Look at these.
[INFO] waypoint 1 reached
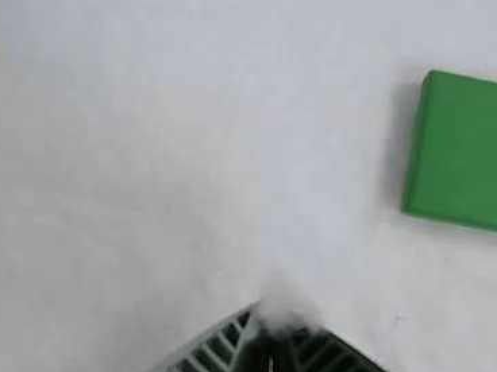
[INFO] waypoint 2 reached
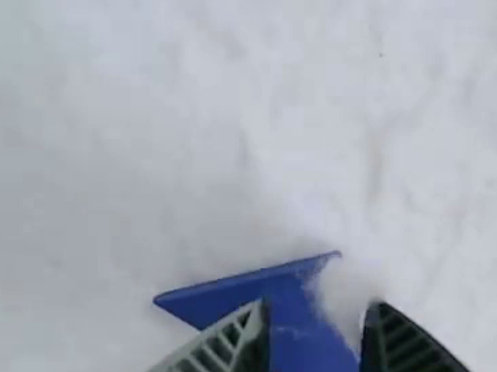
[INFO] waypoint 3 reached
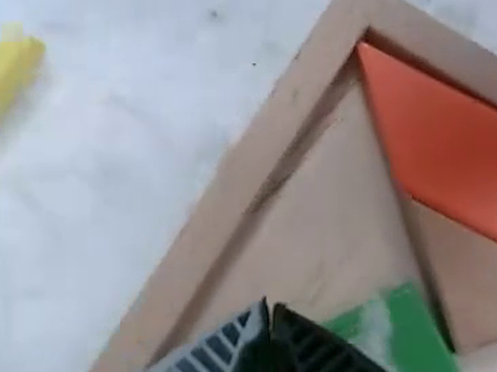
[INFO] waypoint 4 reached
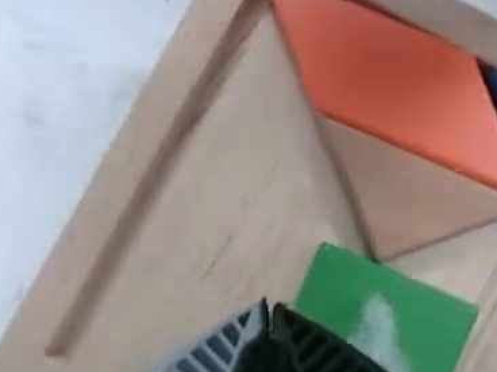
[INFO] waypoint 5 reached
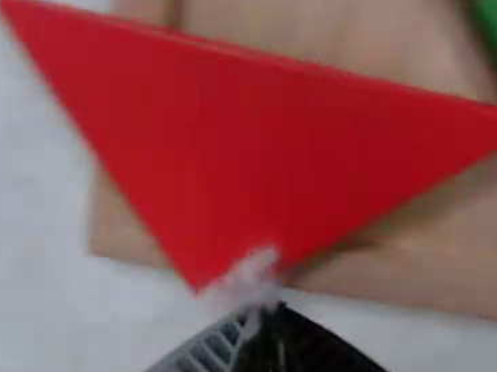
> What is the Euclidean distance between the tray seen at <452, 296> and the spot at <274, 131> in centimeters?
5.3
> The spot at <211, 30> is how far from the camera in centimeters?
12.0
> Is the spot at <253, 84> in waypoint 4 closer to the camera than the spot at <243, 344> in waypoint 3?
no
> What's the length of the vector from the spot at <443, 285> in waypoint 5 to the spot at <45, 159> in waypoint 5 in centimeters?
8.8
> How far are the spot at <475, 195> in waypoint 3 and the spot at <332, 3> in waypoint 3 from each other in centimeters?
5.2
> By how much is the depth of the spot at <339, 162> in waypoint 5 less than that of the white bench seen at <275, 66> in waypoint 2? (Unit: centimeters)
3.4
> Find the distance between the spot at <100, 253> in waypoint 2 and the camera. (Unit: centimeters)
15.8
